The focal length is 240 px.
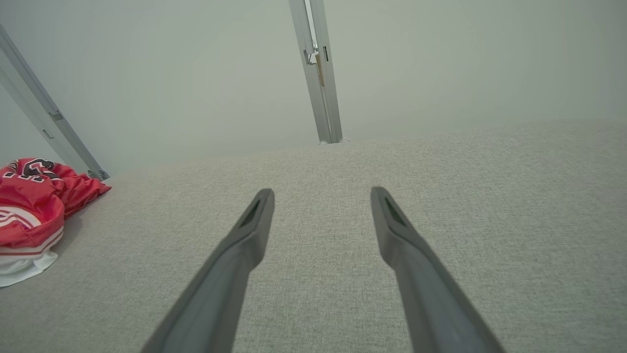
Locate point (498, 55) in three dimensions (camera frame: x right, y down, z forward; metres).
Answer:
(0.438, -0.285, 0.557)

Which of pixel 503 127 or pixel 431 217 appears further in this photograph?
pixel 503 127

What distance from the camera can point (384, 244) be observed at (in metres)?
0.09

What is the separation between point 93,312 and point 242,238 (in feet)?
0.90

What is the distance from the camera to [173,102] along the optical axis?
0.78 metres

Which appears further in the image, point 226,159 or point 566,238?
point 226,159

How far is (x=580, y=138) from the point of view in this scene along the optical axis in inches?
12.26

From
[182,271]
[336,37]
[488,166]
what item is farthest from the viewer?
[336,37]

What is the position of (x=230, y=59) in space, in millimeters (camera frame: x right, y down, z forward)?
(-232, -329, 673)

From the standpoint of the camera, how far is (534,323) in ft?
0.50

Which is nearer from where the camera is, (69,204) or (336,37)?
(69,204)

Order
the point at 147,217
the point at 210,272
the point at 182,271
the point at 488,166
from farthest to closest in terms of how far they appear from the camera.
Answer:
the point at 147,217, the point at 488,166, the point at 182,271, the point at 210,272

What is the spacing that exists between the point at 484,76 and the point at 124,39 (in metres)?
1.00

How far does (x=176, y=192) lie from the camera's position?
0.39 meters

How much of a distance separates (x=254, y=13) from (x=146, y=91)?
453 mm

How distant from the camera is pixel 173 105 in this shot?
785 mm

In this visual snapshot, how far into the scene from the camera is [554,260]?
18.1cm

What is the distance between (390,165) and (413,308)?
11.20 inches

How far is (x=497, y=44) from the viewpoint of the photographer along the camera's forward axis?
546mm

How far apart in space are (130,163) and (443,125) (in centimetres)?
114.8

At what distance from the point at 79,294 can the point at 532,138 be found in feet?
1.97

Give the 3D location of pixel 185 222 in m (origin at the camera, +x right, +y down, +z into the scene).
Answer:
(-0.166, 0.061, 0.313)

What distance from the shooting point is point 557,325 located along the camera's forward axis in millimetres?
147
